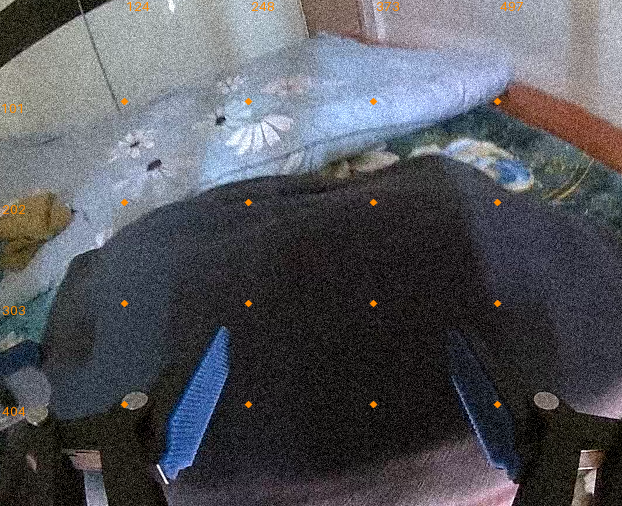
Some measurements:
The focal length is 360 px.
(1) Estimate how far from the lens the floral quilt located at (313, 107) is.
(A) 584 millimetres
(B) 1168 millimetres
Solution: (A) 584 millimetres
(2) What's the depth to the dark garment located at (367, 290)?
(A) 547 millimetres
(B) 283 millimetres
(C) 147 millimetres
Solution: (C) 147 millimetres
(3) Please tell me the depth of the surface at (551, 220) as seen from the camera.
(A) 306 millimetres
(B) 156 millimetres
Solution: (B) 156 millimetres
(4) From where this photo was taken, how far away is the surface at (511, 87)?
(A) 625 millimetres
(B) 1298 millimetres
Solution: (A) 625 millimetres
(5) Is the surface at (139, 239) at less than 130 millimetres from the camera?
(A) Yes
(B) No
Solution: (B) No
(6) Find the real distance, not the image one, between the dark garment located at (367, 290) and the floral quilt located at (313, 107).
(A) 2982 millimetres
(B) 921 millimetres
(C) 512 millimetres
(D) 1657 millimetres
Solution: (C) 512 millimetres
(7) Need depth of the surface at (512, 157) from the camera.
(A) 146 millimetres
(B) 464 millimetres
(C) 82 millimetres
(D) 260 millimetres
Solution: (B) 464 millimetres
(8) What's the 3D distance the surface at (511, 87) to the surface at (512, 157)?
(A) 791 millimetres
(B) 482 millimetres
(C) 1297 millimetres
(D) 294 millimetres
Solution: (D) 294 millimetres
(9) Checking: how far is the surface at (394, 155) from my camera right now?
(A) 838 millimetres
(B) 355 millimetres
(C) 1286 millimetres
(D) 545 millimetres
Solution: (D) 545 millimetres
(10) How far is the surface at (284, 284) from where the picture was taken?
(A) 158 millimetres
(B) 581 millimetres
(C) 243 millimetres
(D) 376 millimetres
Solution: (A) 158 millimetres
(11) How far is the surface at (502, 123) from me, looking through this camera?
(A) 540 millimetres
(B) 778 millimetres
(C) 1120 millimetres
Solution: (A) 540 millimetres
